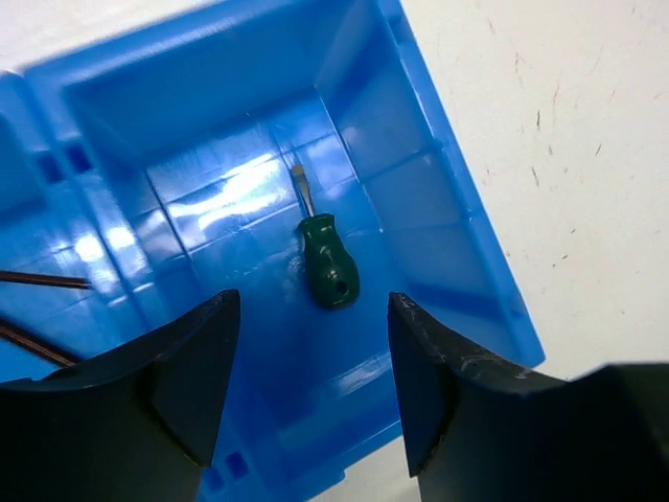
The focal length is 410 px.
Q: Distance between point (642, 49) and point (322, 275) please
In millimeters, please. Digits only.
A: 328
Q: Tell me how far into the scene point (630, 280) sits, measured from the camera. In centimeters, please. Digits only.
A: 33.8
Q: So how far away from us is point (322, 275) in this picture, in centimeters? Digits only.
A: 25.7
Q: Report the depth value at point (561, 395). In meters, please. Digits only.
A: 0.042
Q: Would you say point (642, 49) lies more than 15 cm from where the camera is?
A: yes
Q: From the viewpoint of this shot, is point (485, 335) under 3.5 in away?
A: no
